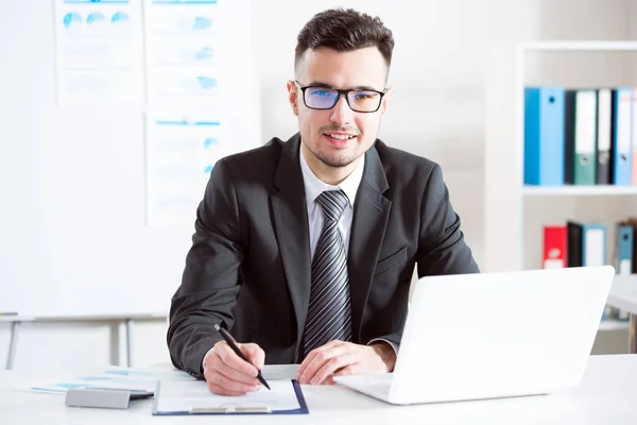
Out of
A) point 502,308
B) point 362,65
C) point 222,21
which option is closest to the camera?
point 502,308

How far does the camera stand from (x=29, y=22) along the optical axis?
9.75ft

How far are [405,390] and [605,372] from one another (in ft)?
1.55

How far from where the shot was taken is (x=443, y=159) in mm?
3412

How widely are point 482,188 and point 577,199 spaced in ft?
1.25

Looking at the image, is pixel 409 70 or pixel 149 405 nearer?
pixel 149 405

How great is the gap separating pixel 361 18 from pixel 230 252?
568mm

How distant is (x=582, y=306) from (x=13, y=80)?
86.4 inches

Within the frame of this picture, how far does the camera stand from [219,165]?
2010 mm

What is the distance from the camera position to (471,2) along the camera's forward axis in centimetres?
339

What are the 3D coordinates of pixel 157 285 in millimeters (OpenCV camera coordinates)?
(-544, 246, 3061)

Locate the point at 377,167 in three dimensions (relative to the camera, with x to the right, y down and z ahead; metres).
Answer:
(0.13, -0.10, 2.03)

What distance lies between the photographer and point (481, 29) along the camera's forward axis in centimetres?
339

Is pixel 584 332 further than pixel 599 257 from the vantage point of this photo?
No

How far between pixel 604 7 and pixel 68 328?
231 cm

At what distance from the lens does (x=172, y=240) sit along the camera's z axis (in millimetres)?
3055

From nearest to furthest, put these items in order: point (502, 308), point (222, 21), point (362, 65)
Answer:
point (502, 308), point (362, 65), point (222, 21)

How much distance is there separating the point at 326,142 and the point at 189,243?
4.21 ft

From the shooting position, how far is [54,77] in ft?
9.79

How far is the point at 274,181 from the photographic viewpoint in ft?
6.49

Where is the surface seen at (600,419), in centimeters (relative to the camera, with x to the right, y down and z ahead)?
(41, 30, 132)

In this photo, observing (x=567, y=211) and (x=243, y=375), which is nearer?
(x=243, y=375)

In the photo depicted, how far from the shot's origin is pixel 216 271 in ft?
6.06
